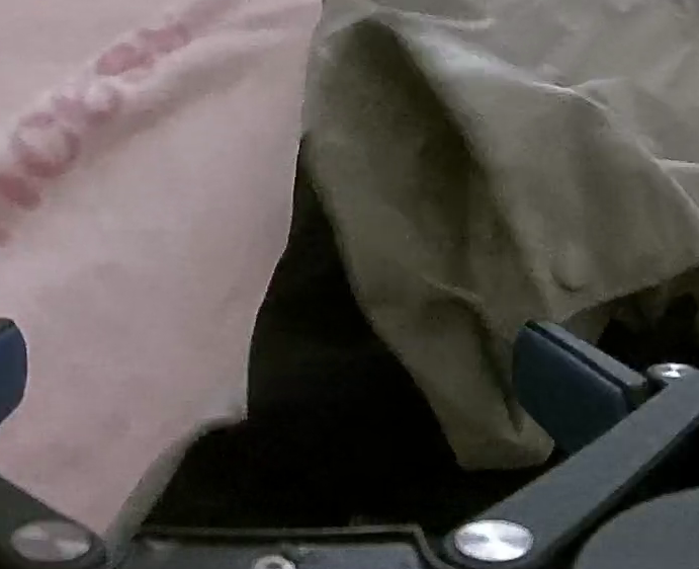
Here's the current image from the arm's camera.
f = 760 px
Query: What's the 3D distance the spot at pixel x=495, y=152 to the shirt located at x=612, y=139?
Result: Roughly 3.4 centimetres.
Query: i need the depth for the shirt located at x=612, y=139
Result: Estimated at 18.8 centimetres.
Query: What is the depth value of the spot at pixel x=495, y=152?
Result: The camera is 18.4 centimetres from the spot at pixel x=495, y=152.
Query: Is the spot at pixel x=24, y=172 in excess of 20 centimetres from the lens? True or false?
Result: True
Query: Camera distance of the spot at pixel x=142, y=405?
Result: Roughly 19.4 centimetres from the viewpoint.
Query: Can you tell me whether the spot at pixel x=553, y=143 or the spot at pixel x=2, y=77 is closer to the camera?
Result: That's the spot at pixel x=553, y=143.
Query: Of the spot at pixel x=187, y=16 and the spot at pixel x=390, y=229, which lies nearer to the camera?
Result: The spot at pixel x=390, y=229, it seems.
Query: Estimate the distance that separates the spot at pixel x=553, y=143 and the spot at pixel x=24, y=172.
Result: Approximately 18.0 centimetres.
